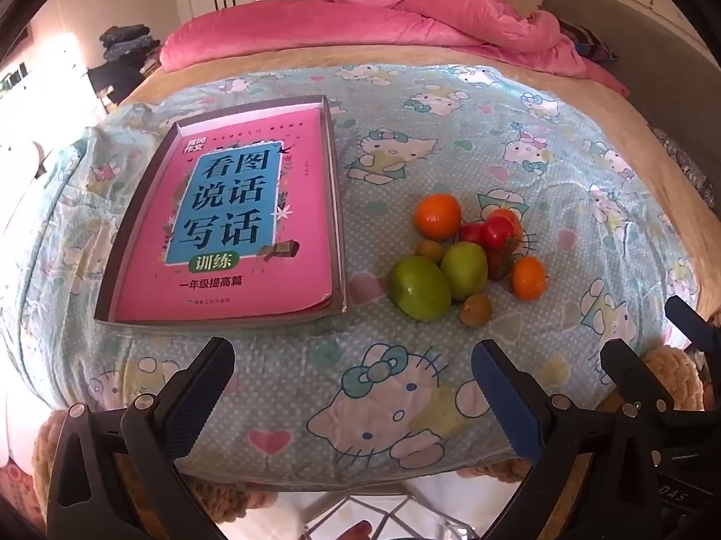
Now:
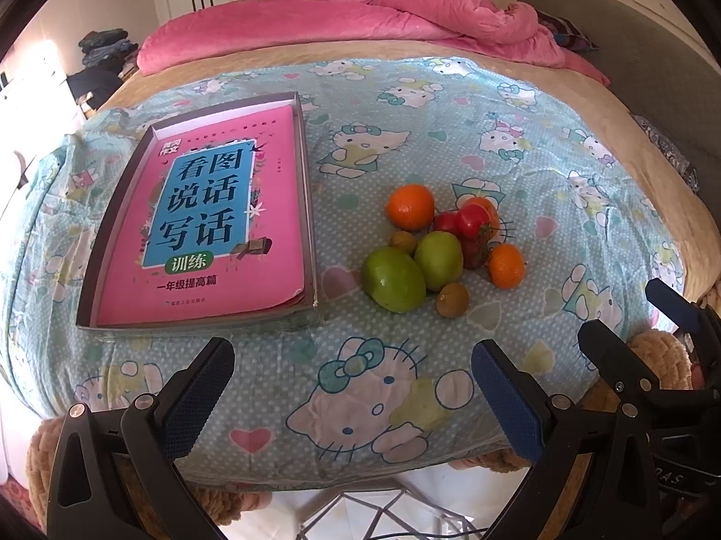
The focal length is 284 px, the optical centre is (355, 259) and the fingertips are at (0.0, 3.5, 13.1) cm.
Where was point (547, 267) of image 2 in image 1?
[567, 280]
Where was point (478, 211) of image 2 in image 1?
[504, 223]
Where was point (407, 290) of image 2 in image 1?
[433, 299]
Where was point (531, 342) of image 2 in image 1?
[549, 354]
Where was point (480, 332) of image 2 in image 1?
[501, 342]
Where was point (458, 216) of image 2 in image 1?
[484, 227]
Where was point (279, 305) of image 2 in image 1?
[305, 309]
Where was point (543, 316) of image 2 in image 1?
[562, 328]
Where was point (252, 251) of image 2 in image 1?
[279, 254]
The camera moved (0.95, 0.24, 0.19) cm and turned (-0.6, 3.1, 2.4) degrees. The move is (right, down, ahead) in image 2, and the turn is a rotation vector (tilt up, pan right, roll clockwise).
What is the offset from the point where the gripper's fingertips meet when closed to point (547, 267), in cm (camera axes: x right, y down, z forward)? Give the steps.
In image 1: (567, 280)
Lens distortion: too large to triangulate
Depth ≈ 23.0 cm
Right of the camera ≈ 18.6 cm
Down from the camera ≈ 0.8 cm
Offset = (right, down, depth) − fingertips = (18.6, 0.8, 23.0) − (0.0, 3.5, 13.1) = (18.6, -2.7, 9.9) cm
Would closing now pinch that exact spot? no
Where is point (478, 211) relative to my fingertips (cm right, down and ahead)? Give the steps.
In image 1: (504, 223)
Lens distortion: too large to triangulate
Depth ≈ 21.8 cm
Right of the camera ≈ 10.2 cm
Down from the camera ≈ -4.0 cm
Offset = (right, down, depth) − fingertips = (10.2, -4.0, 21.8) − (0.0, 3.5, 13.1) = (10.2, -7.5, 8.7) cm
Would closing now pinch that exact spot? no
